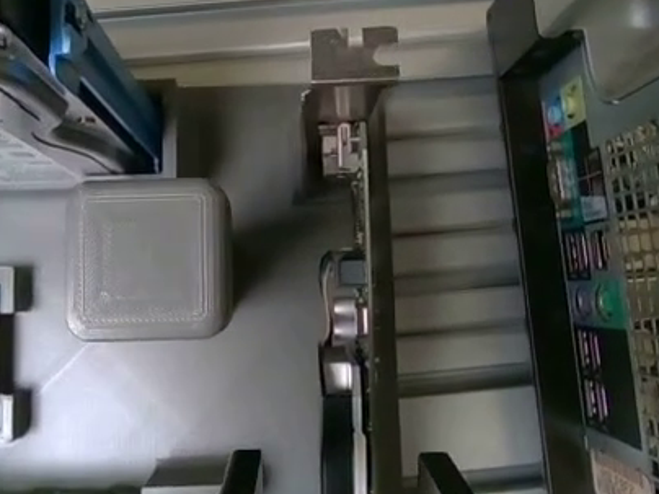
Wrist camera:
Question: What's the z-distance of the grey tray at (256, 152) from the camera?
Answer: 25.6 cm.

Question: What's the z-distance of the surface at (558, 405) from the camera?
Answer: 24.6 cm.

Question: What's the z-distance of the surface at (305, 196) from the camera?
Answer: 25.2 cm.

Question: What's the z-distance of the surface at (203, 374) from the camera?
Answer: 24.8 cm.

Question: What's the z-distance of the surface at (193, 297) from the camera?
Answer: 11.0 cm.

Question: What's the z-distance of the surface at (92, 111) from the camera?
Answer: 15.9 cm.

